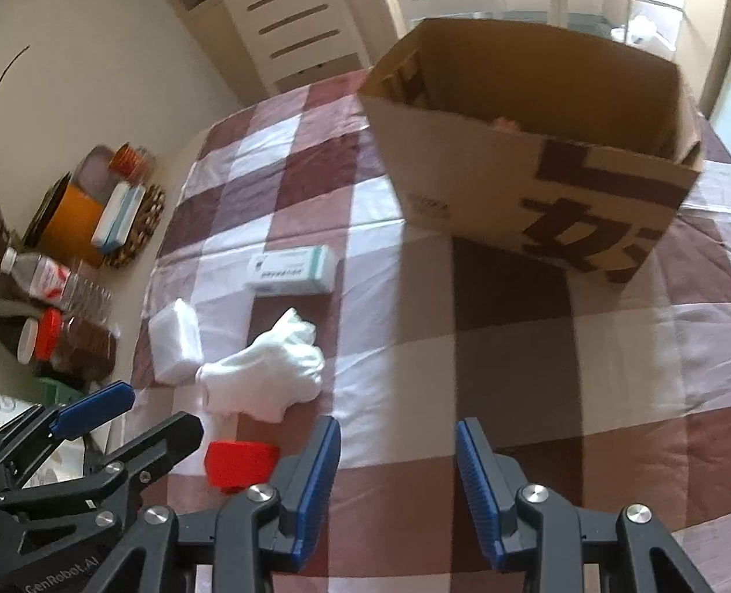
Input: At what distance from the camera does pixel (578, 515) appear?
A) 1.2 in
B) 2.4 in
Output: B
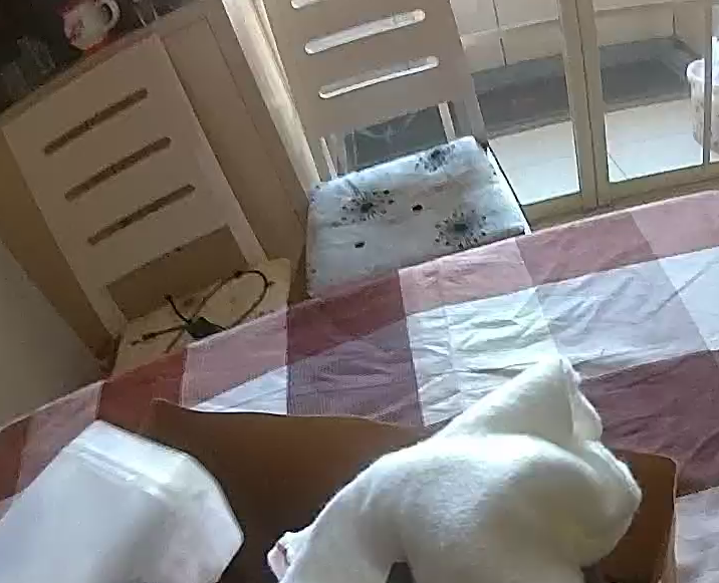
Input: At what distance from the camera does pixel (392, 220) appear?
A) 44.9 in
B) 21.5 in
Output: A
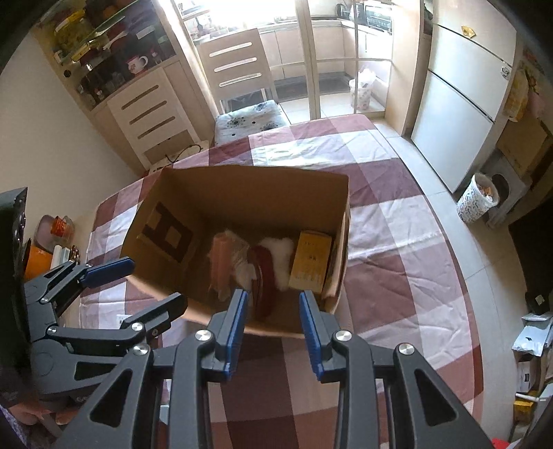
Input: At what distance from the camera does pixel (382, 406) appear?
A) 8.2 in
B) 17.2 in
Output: A
